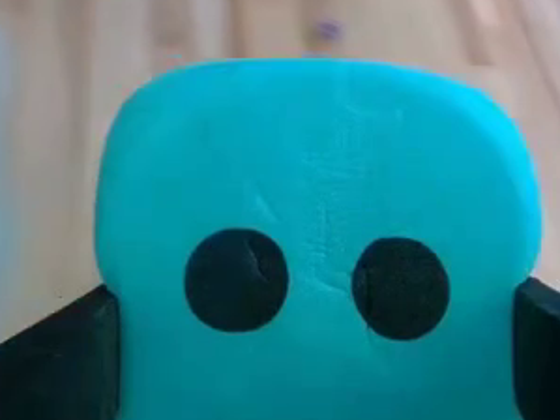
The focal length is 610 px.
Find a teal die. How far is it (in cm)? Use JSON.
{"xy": [319, 222], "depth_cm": 10.1}
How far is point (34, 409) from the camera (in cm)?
7.0
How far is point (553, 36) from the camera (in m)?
0.58
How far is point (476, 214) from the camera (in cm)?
10.2
